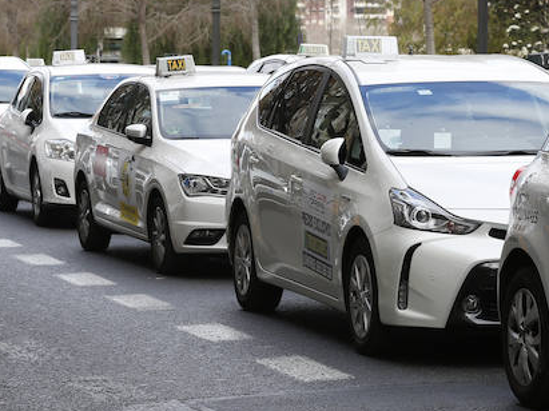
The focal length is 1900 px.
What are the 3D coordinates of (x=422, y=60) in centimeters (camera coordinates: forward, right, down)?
(1227, 96, -93)

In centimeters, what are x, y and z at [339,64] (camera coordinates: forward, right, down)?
(1208, 42, -90)

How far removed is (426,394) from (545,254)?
120 centimetres

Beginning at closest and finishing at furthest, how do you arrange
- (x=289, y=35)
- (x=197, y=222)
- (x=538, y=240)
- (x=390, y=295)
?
(x=538, y=240) < (x=390, y=295) < (x=197, y=222) < (x=289, y=35)

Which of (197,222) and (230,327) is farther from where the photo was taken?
(197,222)

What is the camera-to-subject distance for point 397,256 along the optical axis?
34.2 feet

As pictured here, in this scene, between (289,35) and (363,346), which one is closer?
(363,346)

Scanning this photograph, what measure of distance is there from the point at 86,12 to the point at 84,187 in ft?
173

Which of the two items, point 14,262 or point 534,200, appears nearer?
point 534,200

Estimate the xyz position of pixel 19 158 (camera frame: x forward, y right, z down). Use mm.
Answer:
(21601, -2913, -542)

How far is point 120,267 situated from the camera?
1624cm

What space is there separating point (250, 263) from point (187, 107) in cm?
404

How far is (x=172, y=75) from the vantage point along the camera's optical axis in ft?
57.1

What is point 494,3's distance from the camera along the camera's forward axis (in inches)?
1851

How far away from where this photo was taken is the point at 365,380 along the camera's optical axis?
10.0 metres

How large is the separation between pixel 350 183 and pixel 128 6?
194 feet

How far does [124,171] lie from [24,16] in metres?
58.5

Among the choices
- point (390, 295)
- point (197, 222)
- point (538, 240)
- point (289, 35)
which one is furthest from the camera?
point (289, 35)

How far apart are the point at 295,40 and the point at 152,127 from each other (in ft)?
177

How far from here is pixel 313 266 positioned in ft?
38.3

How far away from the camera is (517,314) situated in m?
9.14

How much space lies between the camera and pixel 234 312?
13.1 meters

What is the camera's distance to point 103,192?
1723cm
